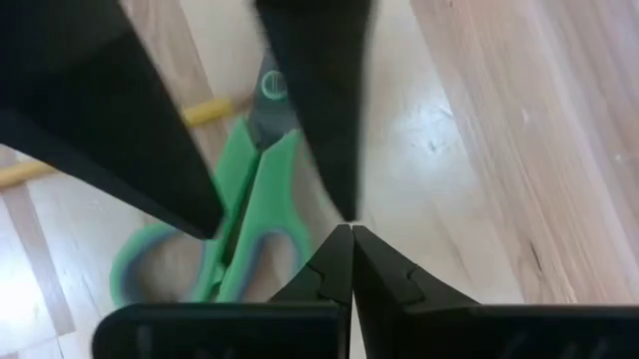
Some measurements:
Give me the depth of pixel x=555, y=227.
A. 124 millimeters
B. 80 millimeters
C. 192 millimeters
A. 124 millimeters
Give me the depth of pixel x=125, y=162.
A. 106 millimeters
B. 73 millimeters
B. 73 millimeters
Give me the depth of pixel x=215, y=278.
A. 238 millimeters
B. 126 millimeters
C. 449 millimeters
B. 126 millimeters
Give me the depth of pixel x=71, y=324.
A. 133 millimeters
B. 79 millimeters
A. 133 millimeters
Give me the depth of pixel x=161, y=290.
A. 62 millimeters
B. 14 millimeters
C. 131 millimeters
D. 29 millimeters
C. 131 millimeters
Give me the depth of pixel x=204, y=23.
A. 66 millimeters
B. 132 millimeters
B. 132 millimeters
